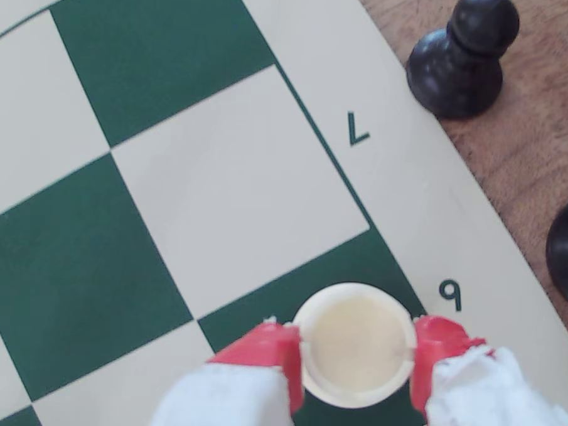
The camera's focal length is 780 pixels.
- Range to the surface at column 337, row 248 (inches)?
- 5.5 in
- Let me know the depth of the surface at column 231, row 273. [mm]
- 141 mm
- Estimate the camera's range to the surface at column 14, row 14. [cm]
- 15.4 cm
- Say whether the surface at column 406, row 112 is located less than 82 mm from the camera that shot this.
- no
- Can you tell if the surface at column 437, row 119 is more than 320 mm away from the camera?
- no
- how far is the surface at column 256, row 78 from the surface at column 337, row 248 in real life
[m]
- 0.036 m
